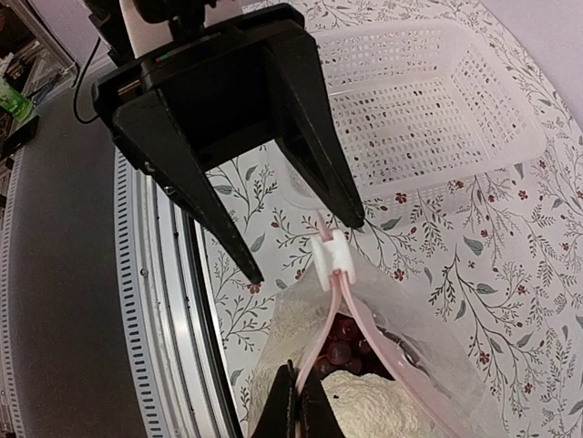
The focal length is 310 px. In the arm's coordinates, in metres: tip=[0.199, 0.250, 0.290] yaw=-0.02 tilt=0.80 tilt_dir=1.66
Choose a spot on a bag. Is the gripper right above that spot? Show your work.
Bag: pixel (430, 351)
Going straight down, the gripper lands at: (324, 340)
Error right in the picture ~ 0.131 m
Error up in the picture ~ -0.026 m
Picture right, in the arm's axes = (cos(yaw), sin(yaw)) = (cos(-0.02), sin(-0.02)) = (1.000, -0.020)
Picture up, in the arm's axes = (-sin(yaw), cos(yaw)) = (0.020, 1.000)
Move = error right * picture right + error up * picture up = 0.131 * (1.000, -0.020) + (-0.026) * (0.020, 1.000) = (0.130, -0.029) m
Target = tip + move = (0.199, 0.250) + (0.130, -0.029) = (0.329, 0.221) m
Distance to move = sqrt(0.130**2 + (-0.029)**2) = 0.133 m
Lined up (within 0.02 m)? 0.133 >= 0.02, so no
